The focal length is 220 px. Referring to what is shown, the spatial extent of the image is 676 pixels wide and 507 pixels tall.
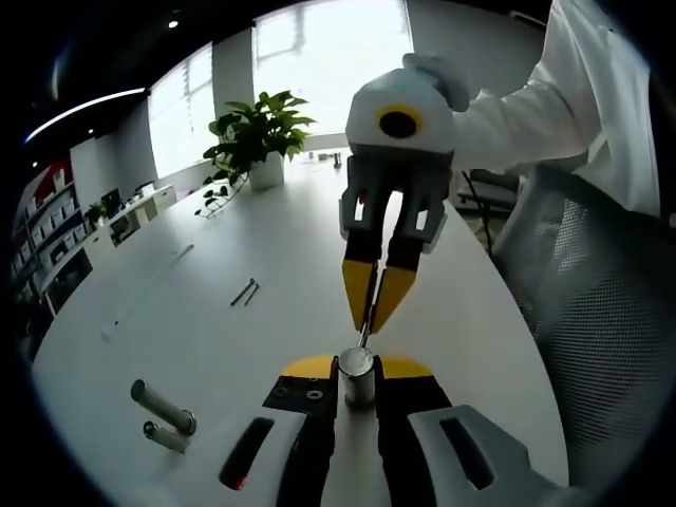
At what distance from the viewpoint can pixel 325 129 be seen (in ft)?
6.897

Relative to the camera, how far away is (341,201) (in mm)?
159

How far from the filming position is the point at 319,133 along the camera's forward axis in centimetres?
213.2

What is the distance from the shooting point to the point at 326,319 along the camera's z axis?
22.3 cm

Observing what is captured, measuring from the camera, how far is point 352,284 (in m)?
0.146

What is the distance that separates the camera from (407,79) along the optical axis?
101mm

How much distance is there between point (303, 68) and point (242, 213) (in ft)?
7.410

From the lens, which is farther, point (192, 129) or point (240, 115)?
point (192, 129)

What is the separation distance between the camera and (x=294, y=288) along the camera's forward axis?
0.266m

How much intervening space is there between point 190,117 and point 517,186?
161.56 inches

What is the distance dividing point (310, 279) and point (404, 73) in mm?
245

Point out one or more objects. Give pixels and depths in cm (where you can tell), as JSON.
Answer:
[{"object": "potted plant", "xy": [259, 133], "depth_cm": 61.6}, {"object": "mesh chair", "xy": [592, 275]}, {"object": "pin", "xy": [363, 339]}]

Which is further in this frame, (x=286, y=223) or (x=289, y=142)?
(x=289, y=142)

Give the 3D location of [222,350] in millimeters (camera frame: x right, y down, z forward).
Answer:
(-135, 96, 188)

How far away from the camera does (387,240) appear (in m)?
0.349

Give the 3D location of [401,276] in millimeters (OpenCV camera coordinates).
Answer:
(32, 12, 140)

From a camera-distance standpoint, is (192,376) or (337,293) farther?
(337,293)

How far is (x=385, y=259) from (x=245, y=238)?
276mm
